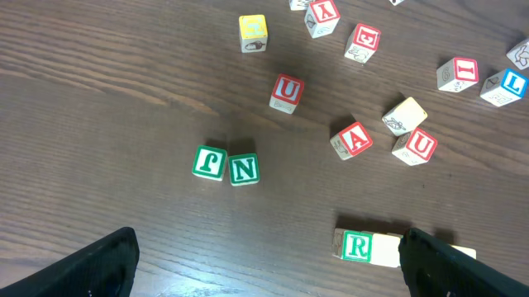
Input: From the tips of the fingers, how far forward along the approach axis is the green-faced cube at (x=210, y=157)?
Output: 17.0 cm
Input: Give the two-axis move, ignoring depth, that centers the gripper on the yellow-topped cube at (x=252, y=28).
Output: 1.5 cm to the left, 6.1 cm up
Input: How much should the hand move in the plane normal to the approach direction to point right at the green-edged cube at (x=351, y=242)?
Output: 8.7 cm to the right, 13.1 cm down
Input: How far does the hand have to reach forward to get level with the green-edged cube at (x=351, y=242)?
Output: 12.9 cm
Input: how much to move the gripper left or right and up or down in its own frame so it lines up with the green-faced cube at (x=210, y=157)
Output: 5.6 cm to the left, 5.6 cm down
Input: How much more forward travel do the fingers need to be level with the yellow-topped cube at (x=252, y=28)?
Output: 26.5 cm
